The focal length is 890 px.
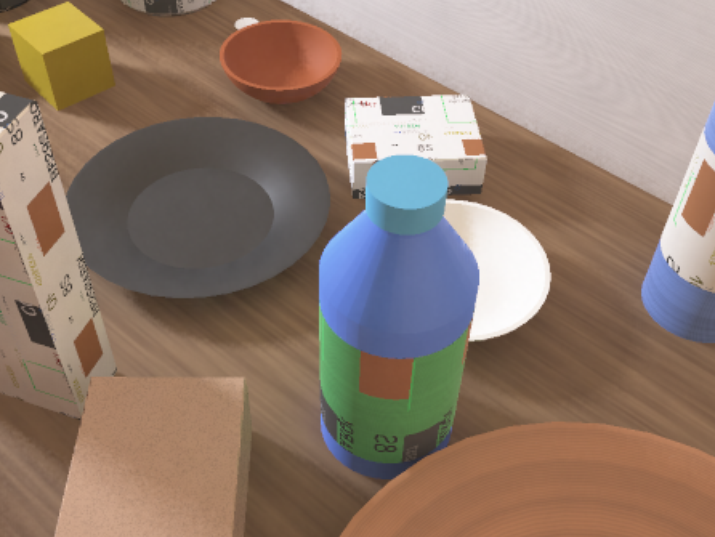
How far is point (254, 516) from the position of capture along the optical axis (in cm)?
40.7

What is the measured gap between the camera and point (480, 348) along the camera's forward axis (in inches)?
18.76

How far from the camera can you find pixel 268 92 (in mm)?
585

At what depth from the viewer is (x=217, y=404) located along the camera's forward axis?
39.6 cm

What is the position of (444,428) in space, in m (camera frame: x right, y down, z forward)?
(0.041, 0.074, 0.412)

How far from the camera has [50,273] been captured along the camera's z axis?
376 mm

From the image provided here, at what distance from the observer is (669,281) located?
1.542 ft

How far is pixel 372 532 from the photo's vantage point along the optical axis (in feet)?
1.247

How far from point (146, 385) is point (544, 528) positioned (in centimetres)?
19.0

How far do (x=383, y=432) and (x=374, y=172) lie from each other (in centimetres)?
12.4

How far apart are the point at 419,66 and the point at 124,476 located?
826mm

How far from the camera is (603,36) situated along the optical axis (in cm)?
90.0

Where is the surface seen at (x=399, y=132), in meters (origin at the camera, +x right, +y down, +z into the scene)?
(0.026, -0.084, 0.551)
